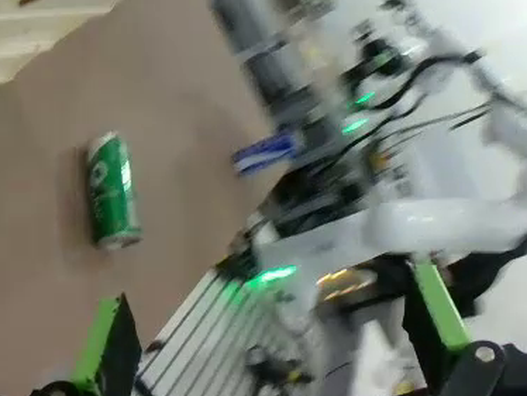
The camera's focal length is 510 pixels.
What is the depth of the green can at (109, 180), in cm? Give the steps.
Actual size ≈ 14.6 cm
Edge pixels: (103, 136), (119, 248)
Size in the image = √((119 - 103)² + (248 - 136)²) = 113 px
Distance = focal length × actual size / size in the image = 510 × 14.6 / 113 = 65.9 cm
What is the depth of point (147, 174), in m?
0.777
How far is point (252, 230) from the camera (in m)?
1.197
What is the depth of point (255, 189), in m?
1.115
